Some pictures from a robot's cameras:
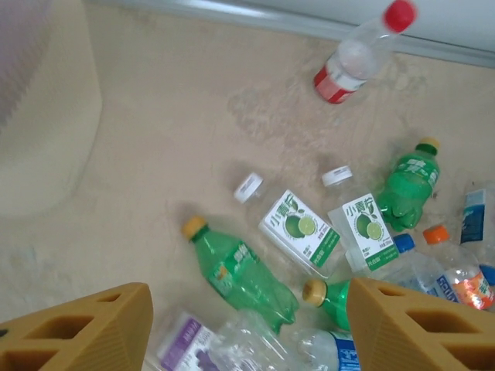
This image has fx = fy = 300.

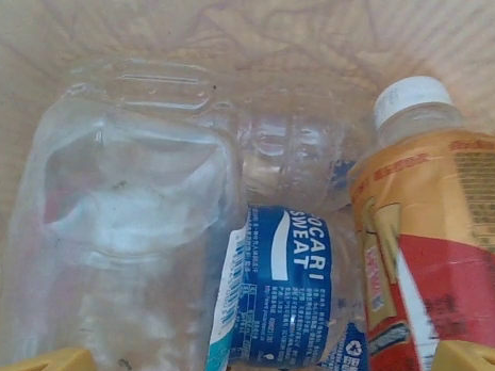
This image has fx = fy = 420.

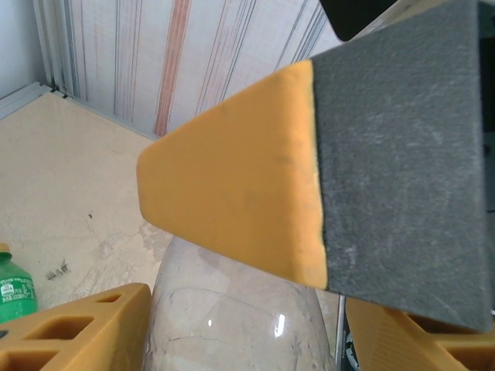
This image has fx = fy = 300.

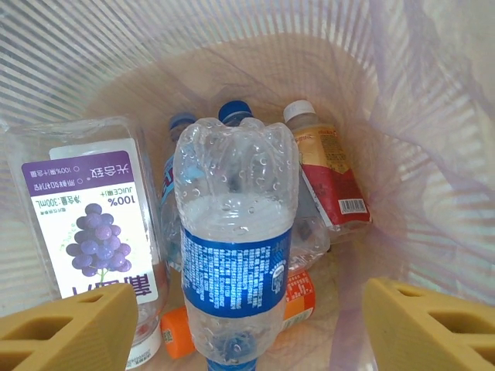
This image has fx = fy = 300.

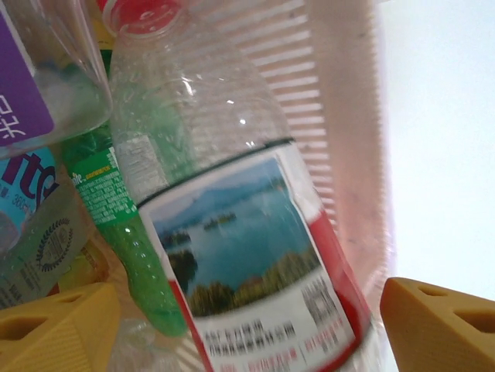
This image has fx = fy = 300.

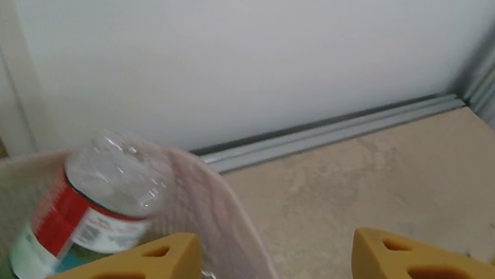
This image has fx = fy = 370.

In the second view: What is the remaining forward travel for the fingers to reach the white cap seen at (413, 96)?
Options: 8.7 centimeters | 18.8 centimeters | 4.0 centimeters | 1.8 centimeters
8.7 centimeters
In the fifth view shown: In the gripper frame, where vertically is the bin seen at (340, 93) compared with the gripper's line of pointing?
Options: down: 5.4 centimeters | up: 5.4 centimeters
up: 5.4 centimeters
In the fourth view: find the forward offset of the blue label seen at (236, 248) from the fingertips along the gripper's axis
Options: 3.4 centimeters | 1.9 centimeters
3.4 centimeters
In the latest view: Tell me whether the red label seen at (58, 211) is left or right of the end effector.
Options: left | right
left
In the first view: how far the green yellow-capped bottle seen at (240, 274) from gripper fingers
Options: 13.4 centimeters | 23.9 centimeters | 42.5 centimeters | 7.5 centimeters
23.9 centimeters
